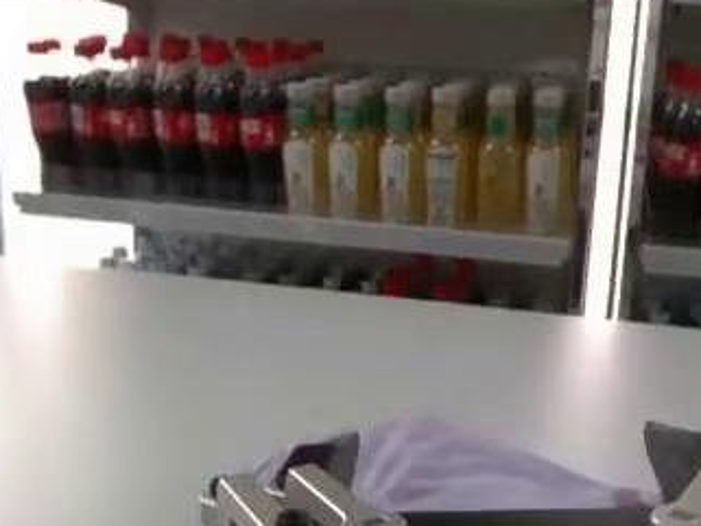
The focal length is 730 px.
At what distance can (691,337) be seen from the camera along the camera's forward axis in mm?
434

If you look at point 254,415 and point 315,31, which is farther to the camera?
point 315,31

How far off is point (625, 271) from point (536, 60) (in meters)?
0.558

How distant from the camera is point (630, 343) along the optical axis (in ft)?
1.405

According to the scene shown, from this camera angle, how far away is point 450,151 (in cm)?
102.3

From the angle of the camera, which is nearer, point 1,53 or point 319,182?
point 319,182

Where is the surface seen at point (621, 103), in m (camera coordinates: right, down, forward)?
(0.315, -0.187, 0.809)

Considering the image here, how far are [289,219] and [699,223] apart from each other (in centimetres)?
58.9

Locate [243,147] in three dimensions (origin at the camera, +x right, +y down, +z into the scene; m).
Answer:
(-0.154, -0.173, 1.149)

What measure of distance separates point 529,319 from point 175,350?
0.219m

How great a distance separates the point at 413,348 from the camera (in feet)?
1.415

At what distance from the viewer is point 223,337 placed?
17.91 inches

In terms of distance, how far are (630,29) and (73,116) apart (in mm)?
858

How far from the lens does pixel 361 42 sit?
54.69 inches

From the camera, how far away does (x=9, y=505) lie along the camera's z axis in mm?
299

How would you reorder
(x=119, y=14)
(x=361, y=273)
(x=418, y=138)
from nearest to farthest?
(x=418, y=138) → (x=361, y=273) → (x=119, y=14)

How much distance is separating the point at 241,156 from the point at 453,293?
1.258 feet

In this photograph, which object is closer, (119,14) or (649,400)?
(649,400)

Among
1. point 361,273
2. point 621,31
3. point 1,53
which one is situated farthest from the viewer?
point 1,53

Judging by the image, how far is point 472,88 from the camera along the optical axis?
1063mm

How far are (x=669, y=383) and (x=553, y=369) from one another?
65 millimetres

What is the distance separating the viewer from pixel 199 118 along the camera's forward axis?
1.145m

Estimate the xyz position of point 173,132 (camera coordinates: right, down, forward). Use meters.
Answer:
(-0.258, -0.196, 1.166)
